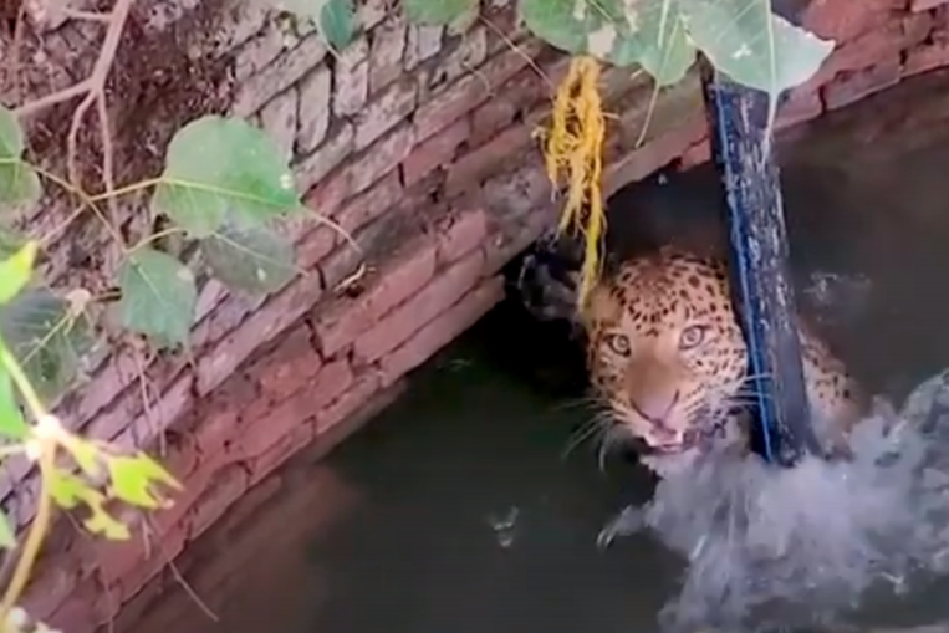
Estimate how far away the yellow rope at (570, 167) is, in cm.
277.9
